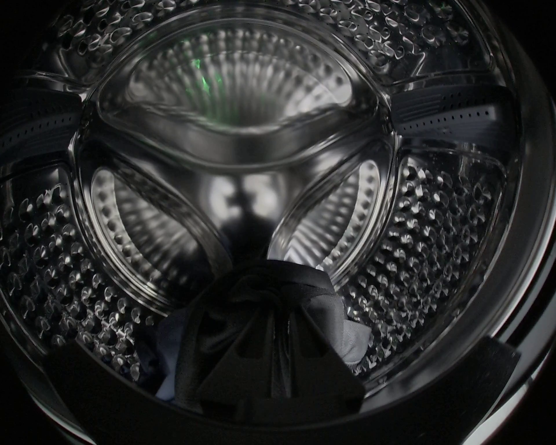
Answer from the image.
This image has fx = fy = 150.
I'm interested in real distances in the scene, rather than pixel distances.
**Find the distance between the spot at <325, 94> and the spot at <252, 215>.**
~0.175 meters

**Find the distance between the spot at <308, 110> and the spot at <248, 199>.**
~0.122 meters

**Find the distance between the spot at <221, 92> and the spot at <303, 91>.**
~0.091 meters

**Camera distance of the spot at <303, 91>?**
~0.137 meters

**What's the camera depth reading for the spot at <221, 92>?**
~0.116 meters

